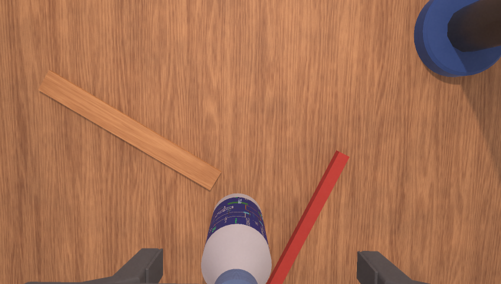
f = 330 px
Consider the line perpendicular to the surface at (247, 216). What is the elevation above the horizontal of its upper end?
0 degrees
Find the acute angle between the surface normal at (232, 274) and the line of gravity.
90 degrees
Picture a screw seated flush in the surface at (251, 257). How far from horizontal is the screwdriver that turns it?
24 degrees
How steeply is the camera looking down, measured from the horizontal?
83 degrees
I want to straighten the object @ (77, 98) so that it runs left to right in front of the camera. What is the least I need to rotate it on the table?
32 degrees
